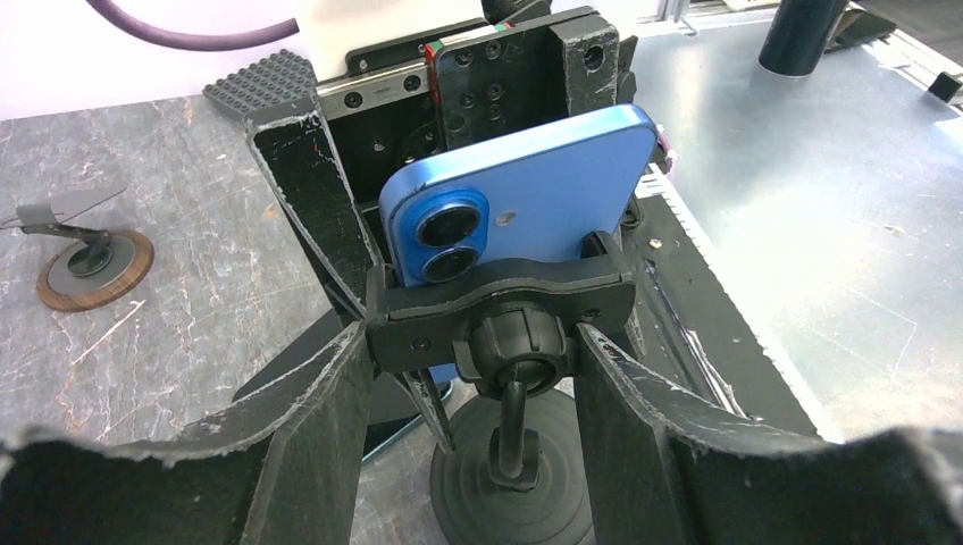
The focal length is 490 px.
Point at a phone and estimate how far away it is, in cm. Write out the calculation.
Pixel: (507, 198)
Edges: (387, 239), (644, 169)
Span in the image = sqrt((644 - 387)^2 + (239 - 169)^2) = 266 px
Physical span: about 6.6 cm
Depth = focal length * physical span / span in the image = 490 * 6.6 / 266 = 12.2 cm
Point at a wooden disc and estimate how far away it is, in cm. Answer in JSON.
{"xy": [82, 301], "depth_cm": 41.5}
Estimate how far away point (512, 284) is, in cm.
12.7
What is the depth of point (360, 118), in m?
0.16
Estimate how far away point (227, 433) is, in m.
0.07
